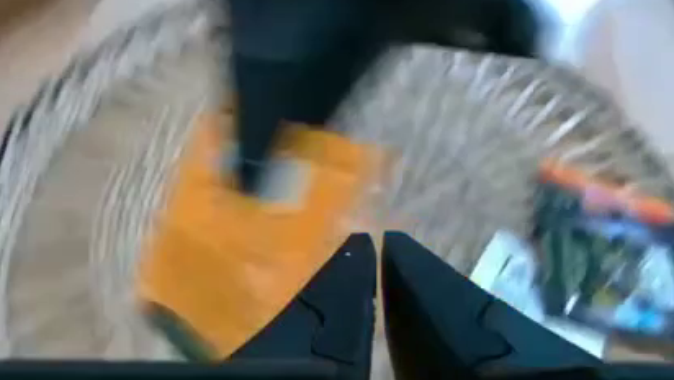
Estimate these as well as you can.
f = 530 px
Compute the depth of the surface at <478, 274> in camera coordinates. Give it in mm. 252 mm
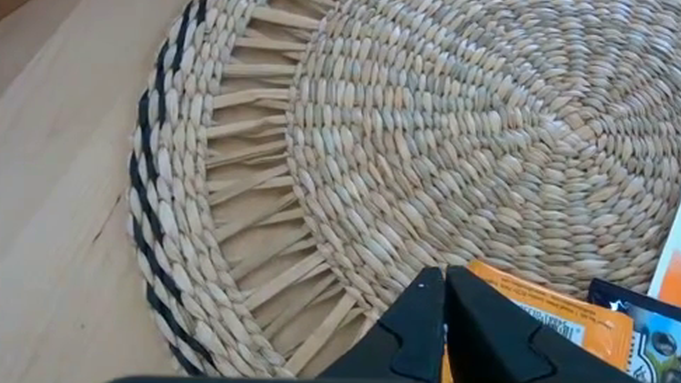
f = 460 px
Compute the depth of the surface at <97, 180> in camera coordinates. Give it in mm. 197 mm
